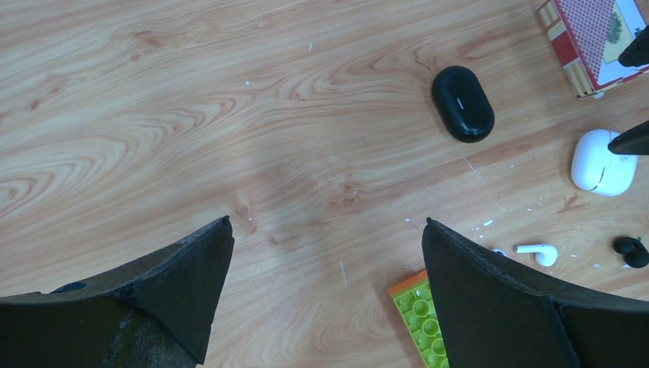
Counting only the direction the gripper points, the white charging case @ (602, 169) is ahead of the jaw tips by 10 cm.
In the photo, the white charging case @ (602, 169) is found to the right of the gripper.
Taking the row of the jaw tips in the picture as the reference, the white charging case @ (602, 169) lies above it.
